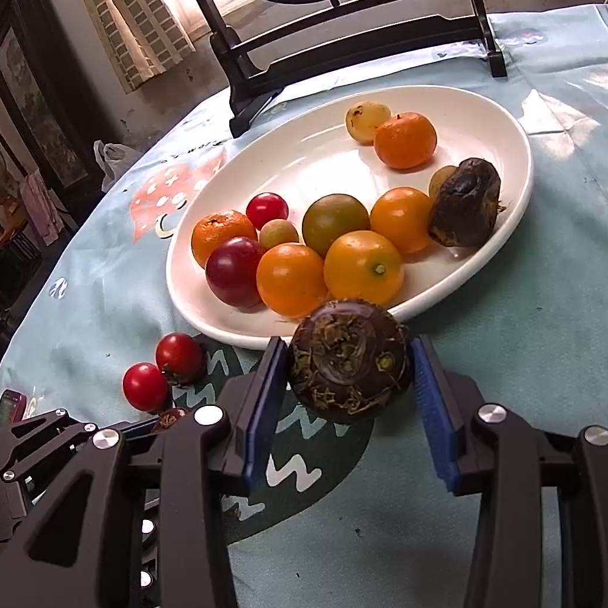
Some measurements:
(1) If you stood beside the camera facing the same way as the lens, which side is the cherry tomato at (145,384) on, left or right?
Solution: left
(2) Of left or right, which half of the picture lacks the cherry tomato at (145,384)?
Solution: right
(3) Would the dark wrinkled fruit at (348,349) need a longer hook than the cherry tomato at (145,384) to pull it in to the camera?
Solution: no
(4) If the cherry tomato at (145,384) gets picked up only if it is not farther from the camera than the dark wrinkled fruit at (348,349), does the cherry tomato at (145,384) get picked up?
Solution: no
